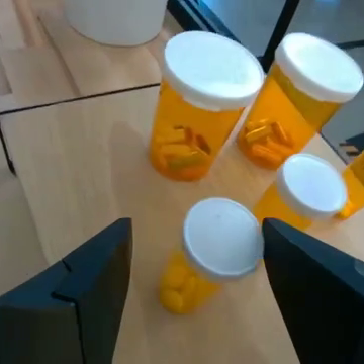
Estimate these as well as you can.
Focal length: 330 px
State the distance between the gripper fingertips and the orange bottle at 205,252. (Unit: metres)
0.014 m
